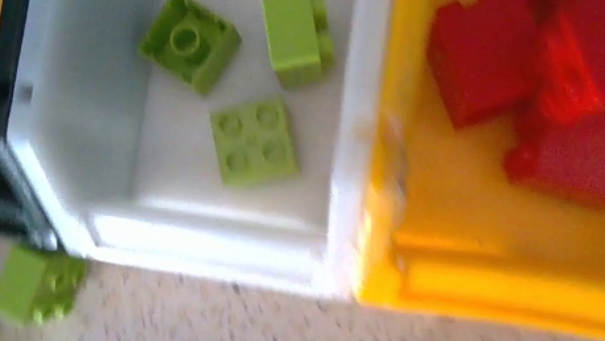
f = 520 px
### In the image, should the lime green lego at pixel column 191, row 42 move up or down to reach the white container at pixel column 112, row 141?
Down

### Is the lime green lego at pixel column 191, row 42 too wide for the jaws at an opening of 79 millimeters?
No

